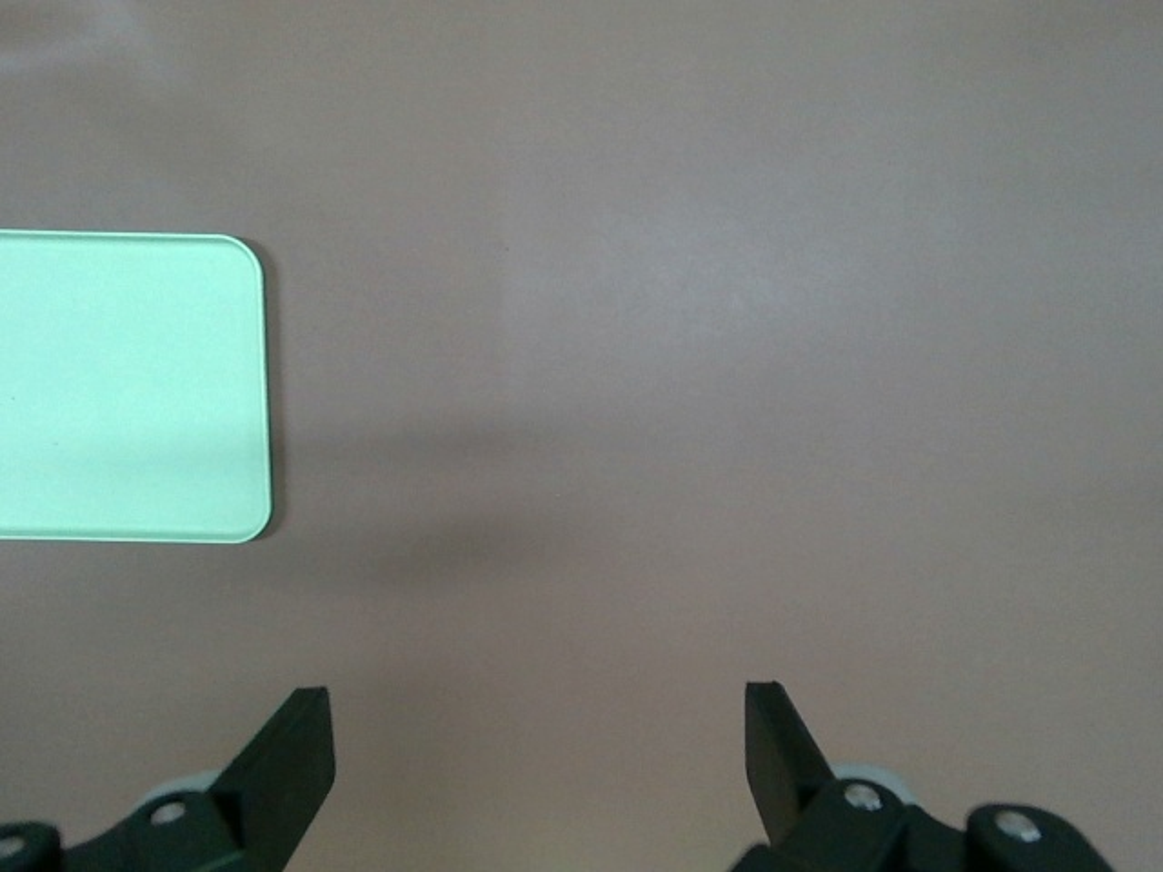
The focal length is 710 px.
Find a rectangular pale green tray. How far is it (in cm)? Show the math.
Pixel: (135, 436)
Edges: (135, 235), (135, 538)
Apparent size = 538 - 235 = 303 px
Actual size ≈ 26.5 cm
Depth = focal length × actual size / apparent size = 710 × 26.5 / 303 = 62.1 cm
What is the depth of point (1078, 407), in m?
0.61
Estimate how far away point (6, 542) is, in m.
0.63
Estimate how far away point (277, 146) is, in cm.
58.1
